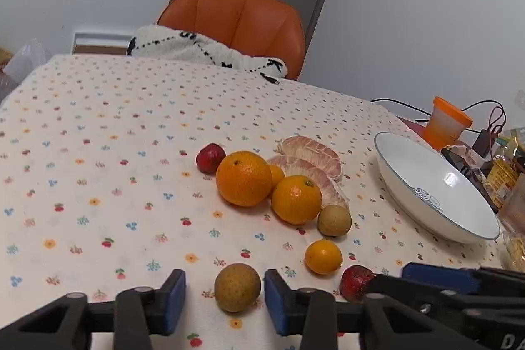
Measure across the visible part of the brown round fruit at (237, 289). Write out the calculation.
True span ~ 2.8 cm
Opposite edges: (237, 263), (237, 314)
Span in pixels = 314 - 263 = 51 px
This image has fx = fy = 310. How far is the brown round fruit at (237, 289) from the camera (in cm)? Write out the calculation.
Distance from the camera = focal length * true span / span in pixels = 310 * 2.8 / 51 = 17.0 cm
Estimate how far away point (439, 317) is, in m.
0.103
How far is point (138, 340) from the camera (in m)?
0.071
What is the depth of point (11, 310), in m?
0.127
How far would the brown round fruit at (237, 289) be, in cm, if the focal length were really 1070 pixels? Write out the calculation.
Distance from the camera = focal length * true span / span in pixels = 1070 * 2.8 / 51 = 58.7 cm
